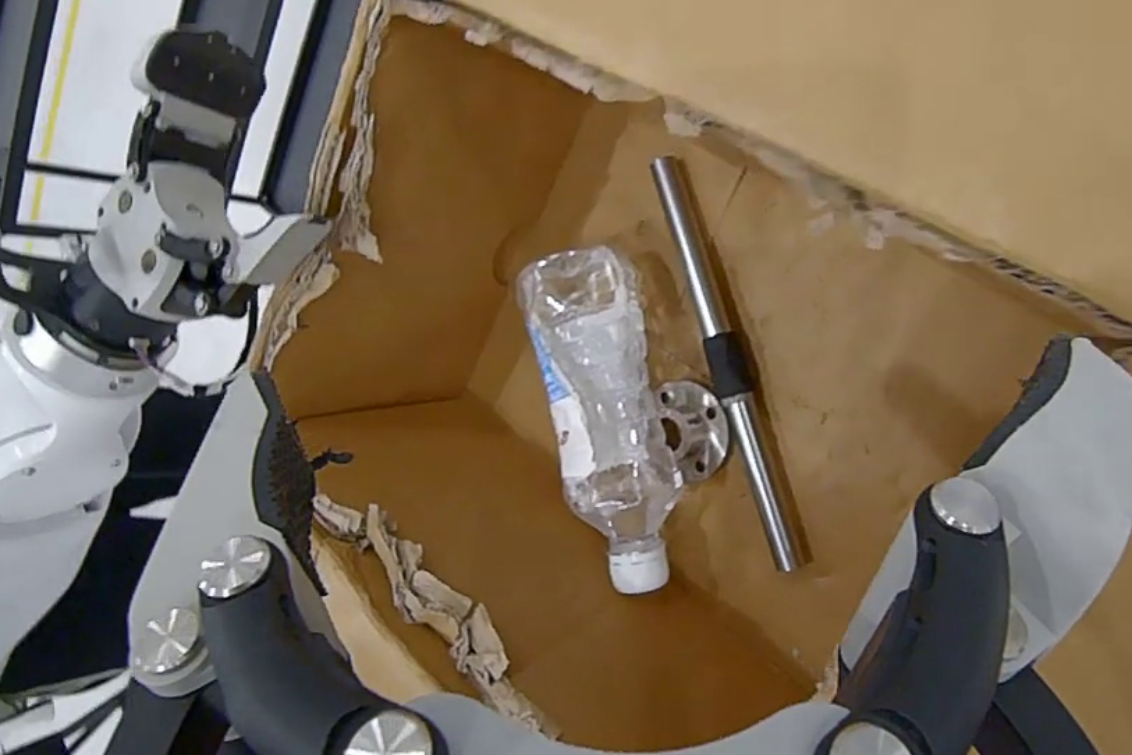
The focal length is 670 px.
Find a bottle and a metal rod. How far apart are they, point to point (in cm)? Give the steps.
Bottle: pixel (577, 298), depth ~ 34.7 cm
Metal rod: pixel (688, 231), depth ~ 35.3 cm
Difference in the image plane ~ 6.8 cm
Depth difference = 35.3 - 34.7 = 0.6 cm
Distance = sqrt(difference in the image plane**2 + depth difference**2) = sqrt(6.8**2 + 0.6**2) = 6.8 cm
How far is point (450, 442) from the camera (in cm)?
39.4
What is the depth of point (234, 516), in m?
0.09
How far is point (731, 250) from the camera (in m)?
0.36
